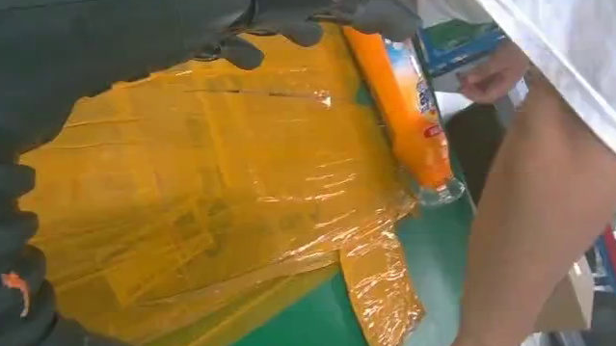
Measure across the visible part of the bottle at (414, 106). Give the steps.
Real size ≈ 7.3 cm
Opposite edges: (385, 119), (434, 99)
Size in the image = √((434 − 385)² + (119 − 99)²) = 53 px
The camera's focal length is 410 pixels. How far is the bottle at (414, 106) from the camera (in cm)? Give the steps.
Depth = focal length × real size / size in the image = 410 × 7.3 / 53 = 56.5 cm
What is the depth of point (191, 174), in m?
0.30
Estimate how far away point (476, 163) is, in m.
0.83
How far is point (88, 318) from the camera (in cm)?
22.0
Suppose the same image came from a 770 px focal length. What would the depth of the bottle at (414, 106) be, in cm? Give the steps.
Depth = focal length × real size / size in the image = 770 × 7.3 / 53 = 106.1 cm
